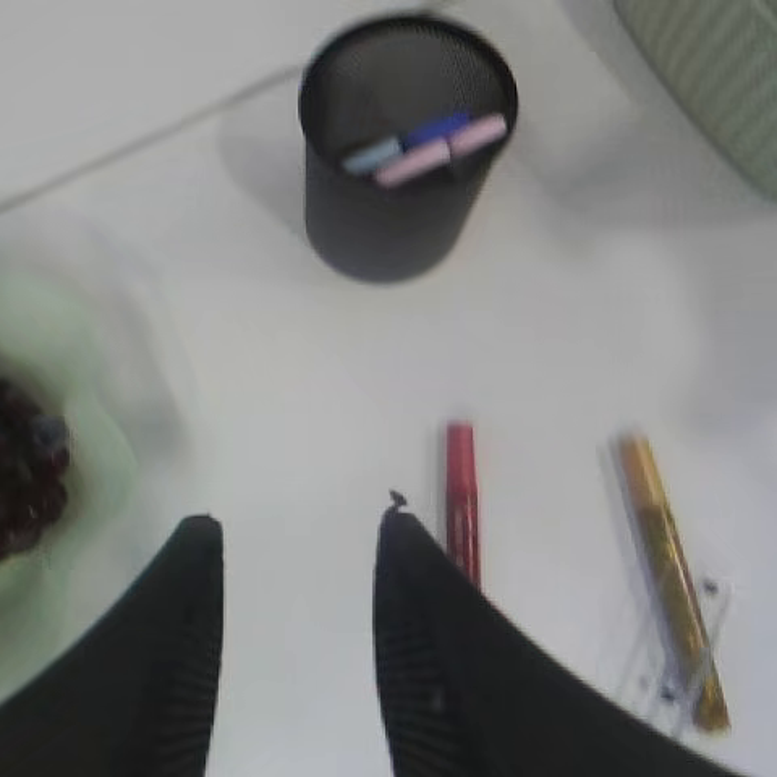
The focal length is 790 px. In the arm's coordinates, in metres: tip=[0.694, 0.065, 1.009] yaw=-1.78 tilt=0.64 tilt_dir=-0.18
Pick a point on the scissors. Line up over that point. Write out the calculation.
Scissors: at (711, 661)
Where the gripper would land: (305, 579)
Gap right in the image ≈ 0.167 m
Gap up in the image ≈ -0.031 m
Image right, in the arm's axes = (cos(yaw), sin(yaw)) = (cos(-1.78), sin(-1.78)) = (-0.208, -0.978)
Image up, in the arm's axes = (-sin(yaw), cos(yaw)) = (0.978, -0.208)
Move = gap right × image right + gap up × image up = 0.167 × (-0.208, -0.978) + (-0.031) × (0.978, -0.208) = (-0.065, -0.157) m
Goal = tip + move = (0.694, 0.065) + (-0.065, -0.157) = (0.629, -0.092) m
Length of the move = √((-0.065)² + (-0.157)²) = 0.170 m
Lined up before moving (within 0.02 m)? 0.170 ≥ 0.02, so no
